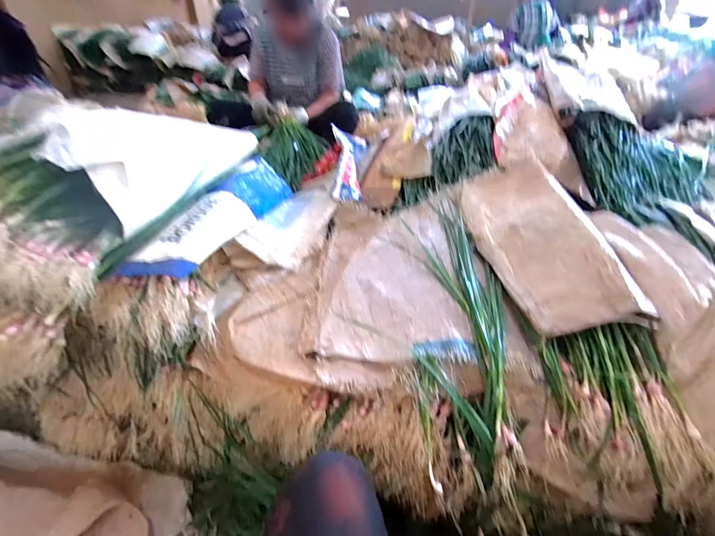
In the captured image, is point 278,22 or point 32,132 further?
point 278,22

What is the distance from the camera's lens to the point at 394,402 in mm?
579

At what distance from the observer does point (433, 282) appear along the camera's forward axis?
27.37 inches

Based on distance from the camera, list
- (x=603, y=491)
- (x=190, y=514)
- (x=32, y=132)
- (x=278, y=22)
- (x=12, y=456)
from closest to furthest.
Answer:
1. (x=603, y=491)
2. (x=32, y=132)
3. (x=190, y=514)
4. (x=12, y=456)
5. (x=278, y=22)

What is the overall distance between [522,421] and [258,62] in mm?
1710

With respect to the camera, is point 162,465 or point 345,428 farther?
point 162,465

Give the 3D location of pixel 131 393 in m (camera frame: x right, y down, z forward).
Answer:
(-0.449, 0.249, 0.755)

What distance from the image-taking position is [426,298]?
0.675 metres

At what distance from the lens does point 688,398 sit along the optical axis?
20.31 inches

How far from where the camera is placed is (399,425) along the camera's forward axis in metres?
0.565

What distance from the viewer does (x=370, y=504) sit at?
0.456 metres

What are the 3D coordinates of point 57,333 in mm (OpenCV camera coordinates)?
(-471, 104, 598)

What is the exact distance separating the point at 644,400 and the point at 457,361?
0.252 m

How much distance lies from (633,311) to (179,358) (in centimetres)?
74.4

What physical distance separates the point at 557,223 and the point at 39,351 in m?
0.882

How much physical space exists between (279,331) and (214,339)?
0.117 meters

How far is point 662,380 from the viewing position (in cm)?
53.2

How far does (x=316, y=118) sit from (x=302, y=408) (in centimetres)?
126.6

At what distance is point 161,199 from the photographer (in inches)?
28.07

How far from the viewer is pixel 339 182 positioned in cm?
101.1

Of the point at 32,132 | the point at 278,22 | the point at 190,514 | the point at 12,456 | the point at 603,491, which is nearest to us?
the point at 603,491

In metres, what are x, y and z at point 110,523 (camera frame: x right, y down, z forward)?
(-0.443, 0.458, 0.681)

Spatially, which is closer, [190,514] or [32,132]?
[32,132]
